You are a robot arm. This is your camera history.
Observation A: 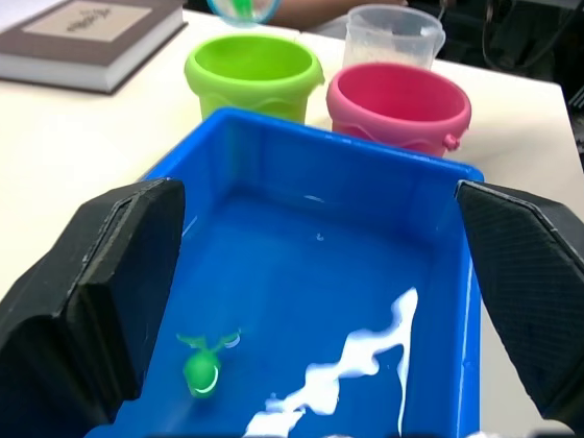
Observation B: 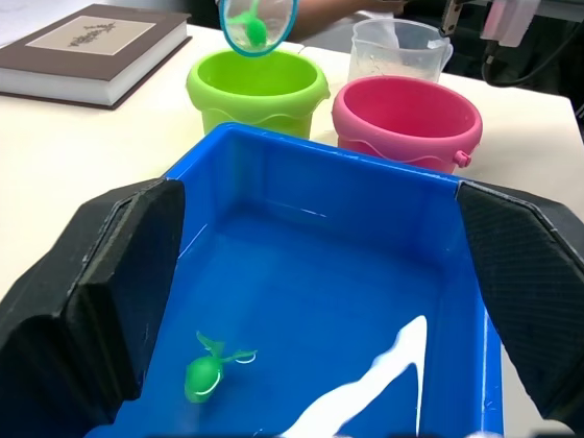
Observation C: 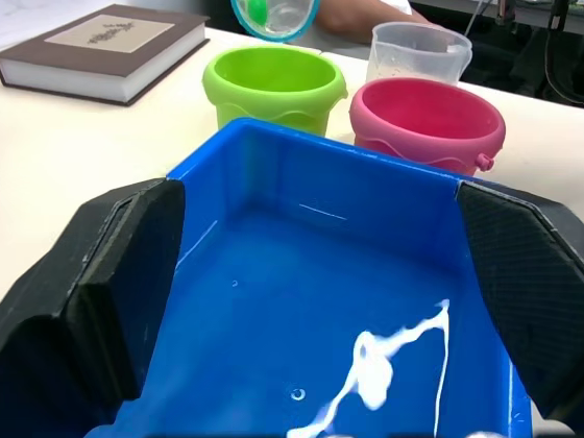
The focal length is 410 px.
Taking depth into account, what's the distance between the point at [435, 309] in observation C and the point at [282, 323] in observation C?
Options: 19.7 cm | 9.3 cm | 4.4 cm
9.3 cm
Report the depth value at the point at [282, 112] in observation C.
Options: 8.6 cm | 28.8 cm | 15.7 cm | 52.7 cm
28.8 cm
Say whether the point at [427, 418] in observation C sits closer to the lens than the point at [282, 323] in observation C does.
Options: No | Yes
Yes
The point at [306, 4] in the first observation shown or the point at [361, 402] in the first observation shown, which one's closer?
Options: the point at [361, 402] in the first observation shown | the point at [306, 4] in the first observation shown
the point at [361, 402] in the first observation shown
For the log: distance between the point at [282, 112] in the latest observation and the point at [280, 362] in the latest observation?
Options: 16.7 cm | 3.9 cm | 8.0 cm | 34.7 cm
16.7 cm
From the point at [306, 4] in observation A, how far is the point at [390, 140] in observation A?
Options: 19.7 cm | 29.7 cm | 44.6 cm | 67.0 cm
67.0 cm
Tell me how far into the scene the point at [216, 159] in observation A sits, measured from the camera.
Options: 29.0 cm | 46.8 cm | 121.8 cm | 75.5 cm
29.0 cm
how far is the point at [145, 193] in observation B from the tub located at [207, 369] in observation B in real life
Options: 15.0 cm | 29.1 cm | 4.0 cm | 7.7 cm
15.0 cm
